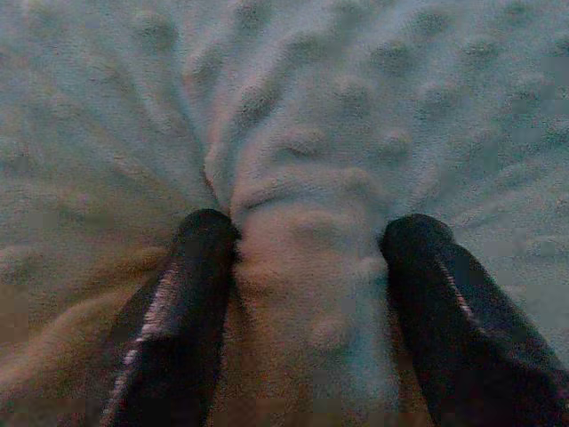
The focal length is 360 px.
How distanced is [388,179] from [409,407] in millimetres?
54

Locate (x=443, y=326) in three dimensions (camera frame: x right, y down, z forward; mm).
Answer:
(28, 20, 65)

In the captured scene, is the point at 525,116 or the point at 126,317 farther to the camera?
the point at 525,116

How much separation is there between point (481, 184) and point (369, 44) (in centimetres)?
5.0

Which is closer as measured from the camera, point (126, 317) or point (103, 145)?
point (126, 317)

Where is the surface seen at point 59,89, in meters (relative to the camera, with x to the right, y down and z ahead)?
(-0.056, -0.031, 0.087)

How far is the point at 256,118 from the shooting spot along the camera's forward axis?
3.58 inches

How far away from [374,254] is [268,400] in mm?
39

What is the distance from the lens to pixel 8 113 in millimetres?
84

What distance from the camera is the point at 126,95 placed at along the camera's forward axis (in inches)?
3.59

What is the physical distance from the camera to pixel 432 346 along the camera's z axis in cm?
6.8

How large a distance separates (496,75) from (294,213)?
0.071m

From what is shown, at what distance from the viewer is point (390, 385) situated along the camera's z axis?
72mm

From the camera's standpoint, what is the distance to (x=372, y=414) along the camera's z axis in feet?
0.228

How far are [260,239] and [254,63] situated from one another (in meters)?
0.045

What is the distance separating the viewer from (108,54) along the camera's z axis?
0.090 meters

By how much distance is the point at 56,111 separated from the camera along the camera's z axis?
0.284 ft

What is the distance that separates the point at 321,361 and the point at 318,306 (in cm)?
1.0

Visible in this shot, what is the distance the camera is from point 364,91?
9.3 cm

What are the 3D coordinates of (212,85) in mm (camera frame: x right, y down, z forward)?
(-19, -34, 93)

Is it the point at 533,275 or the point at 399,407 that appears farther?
the point at 533,275
